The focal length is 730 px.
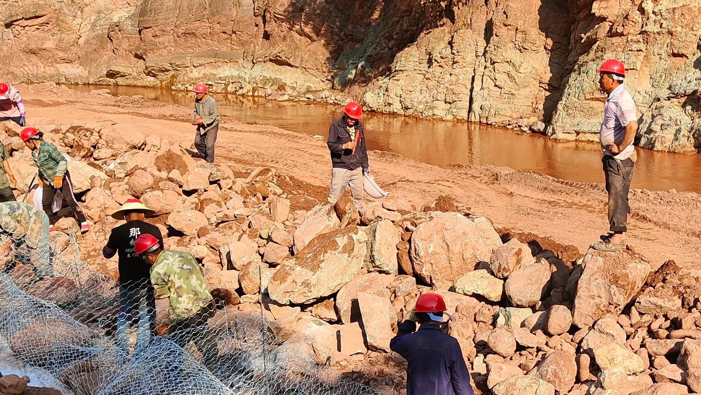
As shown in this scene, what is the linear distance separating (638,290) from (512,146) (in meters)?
8.99

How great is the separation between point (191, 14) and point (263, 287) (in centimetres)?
1809

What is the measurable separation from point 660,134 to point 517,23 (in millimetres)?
4983

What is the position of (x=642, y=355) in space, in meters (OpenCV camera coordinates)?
(2.43, 1.31, 5.77)

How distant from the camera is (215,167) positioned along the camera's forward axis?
1095 centimetres

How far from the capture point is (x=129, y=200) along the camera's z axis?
6.65 metres

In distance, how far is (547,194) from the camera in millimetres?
10158

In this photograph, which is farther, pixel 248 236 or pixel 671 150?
pixel 671 150

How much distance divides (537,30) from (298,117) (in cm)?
632

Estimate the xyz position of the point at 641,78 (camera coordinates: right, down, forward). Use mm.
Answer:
(6220, -2521, 15080)

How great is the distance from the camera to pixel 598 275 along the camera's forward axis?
20.8 ft

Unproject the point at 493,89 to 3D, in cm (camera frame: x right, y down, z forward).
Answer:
(348, -260, 1747)

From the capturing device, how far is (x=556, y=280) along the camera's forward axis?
694cm

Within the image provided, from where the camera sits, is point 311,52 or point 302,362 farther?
point 311,52

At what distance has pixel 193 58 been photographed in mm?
23990

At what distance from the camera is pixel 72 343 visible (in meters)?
5.57

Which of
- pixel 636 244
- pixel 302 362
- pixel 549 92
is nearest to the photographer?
pixel 302 362

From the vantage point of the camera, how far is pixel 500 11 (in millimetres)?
17674

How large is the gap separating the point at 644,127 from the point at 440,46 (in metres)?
5.97

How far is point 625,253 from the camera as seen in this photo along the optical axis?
6.50m

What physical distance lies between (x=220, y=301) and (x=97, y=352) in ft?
7.33

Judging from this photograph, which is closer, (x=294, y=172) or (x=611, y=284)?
(x=611, y=284)

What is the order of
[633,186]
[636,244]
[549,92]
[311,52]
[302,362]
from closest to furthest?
[302,362], [636,244], [633,186], [549,92], [311,52]
